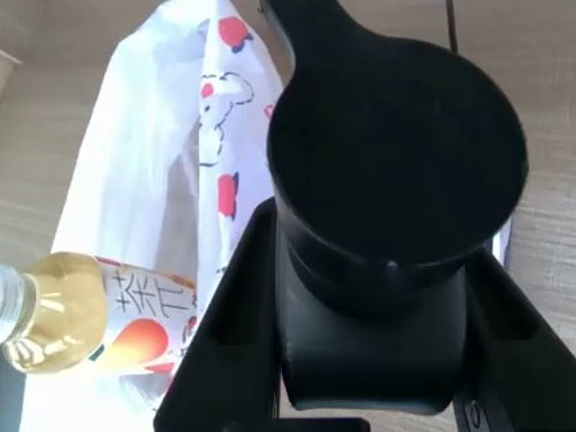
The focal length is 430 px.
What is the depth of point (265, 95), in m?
0.310
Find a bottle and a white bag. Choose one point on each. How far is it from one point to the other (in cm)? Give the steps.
Bottle: pixel (88, 313), depth: about 23.5 cm
White bag: pixel (165, 193), depth: about 37.6 cm
Difference across the image: about 7.8 cm
Depth difference = 37.6 - 23.5 = 14.1 cm
Straight-line distance = sqrt(difference across the image^2 + depth difference^2) = sqrt(7.8^2 + 14.1^2) = 16.1 cm
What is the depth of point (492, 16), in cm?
31.6
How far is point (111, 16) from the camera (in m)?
0.588
